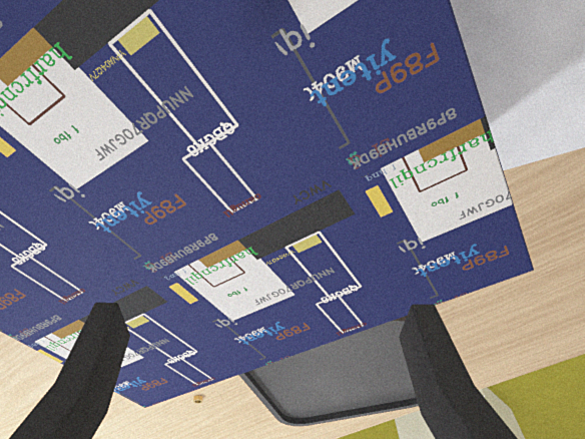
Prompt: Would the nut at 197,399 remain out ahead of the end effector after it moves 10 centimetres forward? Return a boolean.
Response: true

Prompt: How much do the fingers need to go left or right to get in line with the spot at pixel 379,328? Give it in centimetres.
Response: 10.2 right

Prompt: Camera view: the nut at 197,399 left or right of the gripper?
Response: left

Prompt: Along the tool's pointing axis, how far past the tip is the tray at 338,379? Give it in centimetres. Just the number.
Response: 14.6

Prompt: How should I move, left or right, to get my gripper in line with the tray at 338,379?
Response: right

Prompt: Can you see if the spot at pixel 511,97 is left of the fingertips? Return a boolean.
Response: false

